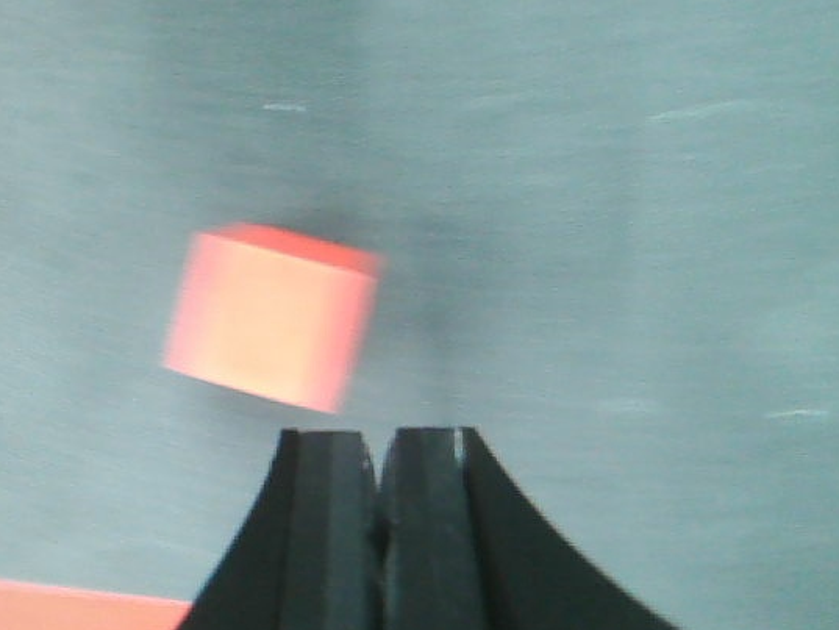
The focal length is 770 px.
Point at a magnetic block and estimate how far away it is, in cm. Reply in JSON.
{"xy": [274, 299], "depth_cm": 18.0}
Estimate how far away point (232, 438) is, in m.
0.223
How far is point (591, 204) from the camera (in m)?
0.199
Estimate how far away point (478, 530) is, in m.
0.086
